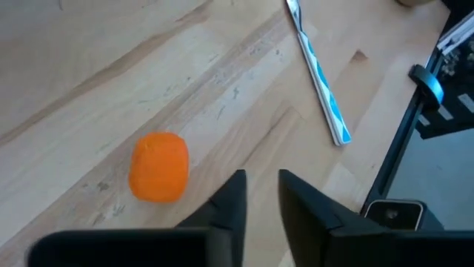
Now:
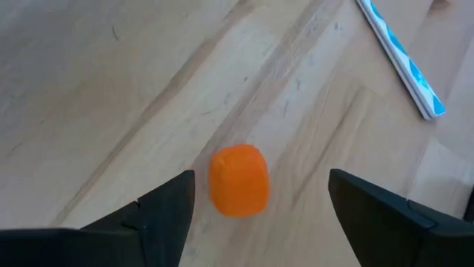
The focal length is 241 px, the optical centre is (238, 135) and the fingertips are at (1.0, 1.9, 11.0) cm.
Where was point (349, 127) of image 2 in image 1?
[274, 138]
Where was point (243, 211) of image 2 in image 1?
[156, 194]
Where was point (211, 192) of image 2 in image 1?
[130, 176]
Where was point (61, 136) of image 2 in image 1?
out of view
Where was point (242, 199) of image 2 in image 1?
[158, 183]
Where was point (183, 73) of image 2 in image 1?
[128, 58]
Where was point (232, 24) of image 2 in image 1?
[185, 26]
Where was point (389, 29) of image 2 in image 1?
[319, 66]
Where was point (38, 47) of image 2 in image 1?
out of view
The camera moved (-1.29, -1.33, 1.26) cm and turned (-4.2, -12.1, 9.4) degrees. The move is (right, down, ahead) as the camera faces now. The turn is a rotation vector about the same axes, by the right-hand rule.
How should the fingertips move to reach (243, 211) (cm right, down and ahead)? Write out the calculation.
In image 1: (156, 194)
Lens distortion: small
Without the rotation = (156, 194) rotated by (4.2, 12.1, -9.4) degrees = (219, 181)
Shift in y = 181 - 211 = -30 px
Pixels from centre = 181 - 135 = 46 px
Depth = (focal length × move down - pixels from centre × move ahead) / shift = (241 × (-1.33) - 46 × 1.26) / (-30) = (-320.53 - 57.96) / (-30) = -378.49 / (-30) = 12.6 cm
Right of the camera = (x - centre x) × depth / focal length = (243 - 238) × 12.6 / 241 = 0.3 cm
Down from the camera = (y - centre y) × depth / focal length = (211 - 135) × 12.6 / 241 = 4.0 cm
From the fingertips = (right, down, depth) - fingertips = (0.3, 4.0, 12.6) - (1.0, 1.9, 11.0) = (-0.7, 2.1, 1.6) cm
Is that point where the fingertips would close? no
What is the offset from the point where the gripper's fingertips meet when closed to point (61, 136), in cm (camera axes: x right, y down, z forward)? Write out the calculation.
In image 1: out of view, so can't triangulate
Depth by eye ≈ 15.1 cm
Right of the camera ≈ -11.3 cm
Down from the camera ≈ 0.0 cm
From the fingertips = (right, down, depth) - fingertips = (-11.3, 0.0, 15.1) - (1.0, 1.9, 11.0) = (-12.3, -1.9, 4.1) cm
Is that point where the fingertips would close? no
